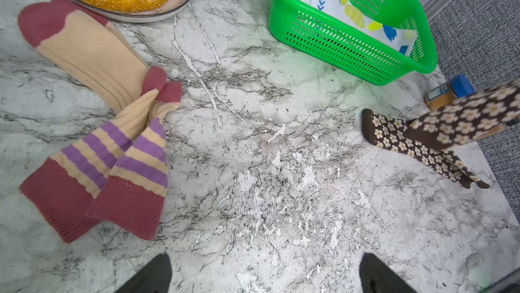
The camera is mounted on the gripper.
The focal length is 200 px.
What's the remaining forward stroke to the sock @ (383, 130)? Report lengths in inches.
Approx. 12.4 in.
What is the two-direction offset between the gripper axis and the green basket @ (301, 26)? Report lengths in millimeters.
Move 70 mm to the right and 112 mm up.
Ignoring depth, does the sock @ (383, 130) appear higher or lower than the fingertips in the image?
The sock @ (383, 130) is higher in the image.
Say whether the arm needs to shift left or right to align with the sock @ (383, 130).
I'd say right.
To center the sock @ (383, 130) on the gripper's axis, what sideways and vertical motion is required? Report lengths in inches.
The alignment correction needed for the sock @ (383, 130) in the end effector's frame is 9.7 in to the right and 2.4 in down.
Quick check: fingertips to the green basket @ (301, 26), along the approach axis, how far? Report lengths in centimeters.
Roughly 34.0 cm.
